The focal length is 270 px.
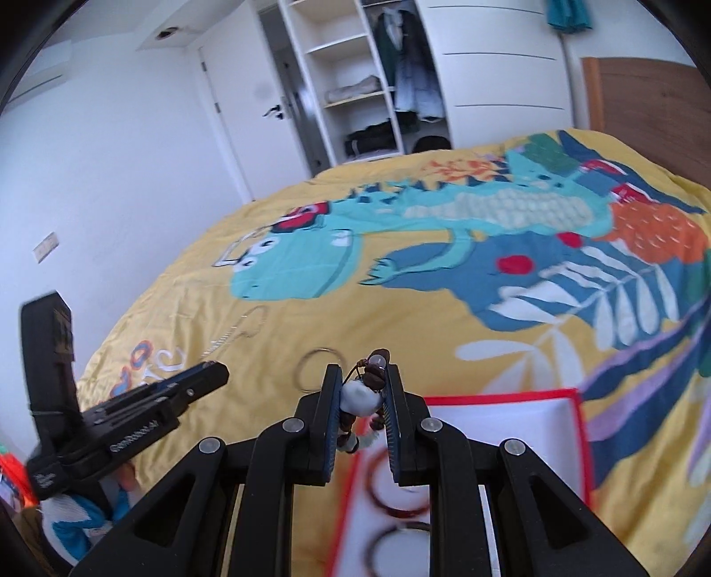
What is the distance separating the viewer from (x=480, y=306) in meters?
0.335

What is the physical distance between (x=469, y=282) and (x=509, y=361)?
144 millimetres

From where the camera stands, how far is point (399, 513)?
7.30 inches

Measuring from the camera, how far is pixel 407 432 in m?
0.074

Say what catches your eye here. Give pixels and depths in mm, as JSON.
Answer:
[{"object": "white door", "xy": [231, 116], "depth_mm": 1653}, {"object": "tray", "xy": [511, 424], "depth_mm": 217}]

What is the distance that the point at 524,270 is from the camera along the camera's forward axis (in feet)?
1.189

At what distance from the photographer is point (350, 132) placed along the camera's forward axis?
5.084 ft

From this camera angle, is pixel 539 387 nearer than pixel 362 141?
Yes

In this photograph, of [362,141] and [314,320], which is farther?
[362,141]

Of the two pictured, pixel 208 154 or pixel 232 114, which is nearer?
pixel 232 114

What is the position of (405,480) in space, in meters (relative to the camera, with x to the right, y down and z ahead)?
(0.012, 0.047, 0.061)

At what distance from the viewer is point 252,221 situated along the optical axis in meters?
0.931

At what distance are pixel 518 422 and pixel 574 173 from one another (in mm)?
702

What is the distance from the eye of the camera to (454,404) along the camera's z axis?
22.9cm

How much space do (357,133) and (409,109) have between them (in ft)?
1.261

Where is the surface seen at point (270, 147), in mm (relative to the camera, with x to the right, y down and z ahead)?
(-667, -1143, 1699)

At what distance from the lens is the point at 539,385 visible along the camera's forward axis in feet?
0.769

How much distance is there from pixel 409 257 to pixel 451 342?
0.657 ft
